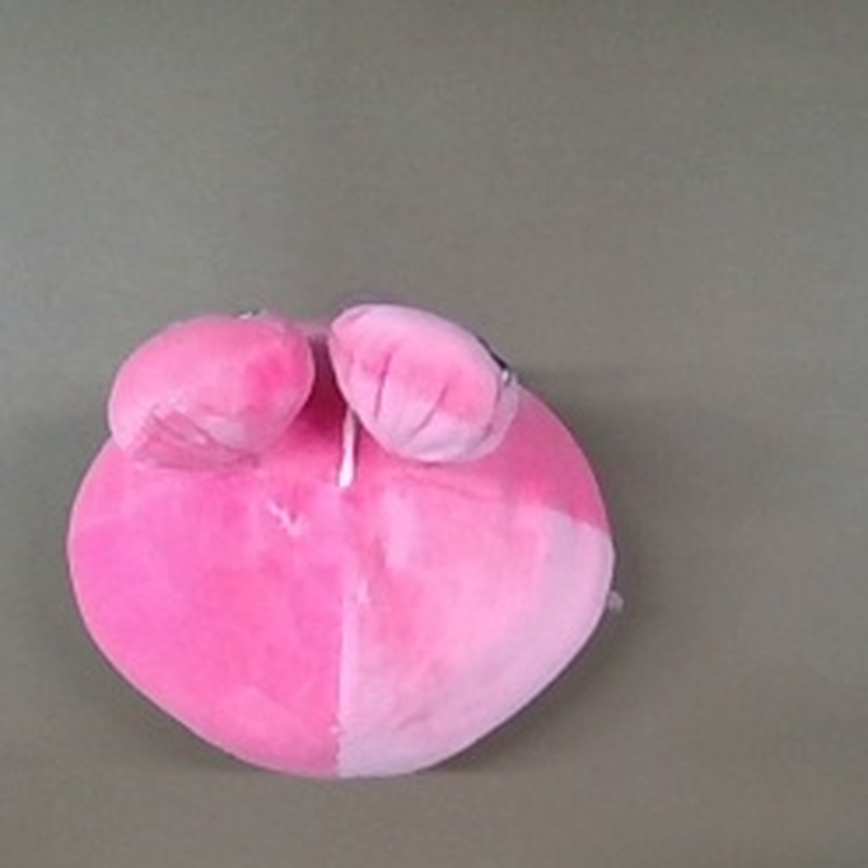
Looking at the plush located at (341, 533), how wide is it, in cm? 18.5 centimeters.
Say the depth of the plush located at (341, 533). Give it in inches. 16.7 inches.
